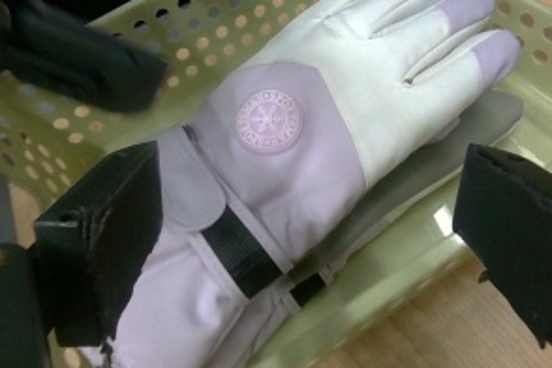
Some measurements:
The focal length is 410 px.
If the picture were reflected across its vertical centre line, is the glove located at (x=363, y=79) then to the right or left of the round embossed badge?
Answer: left
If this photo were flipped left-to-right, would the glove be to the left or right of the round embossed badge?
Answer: left
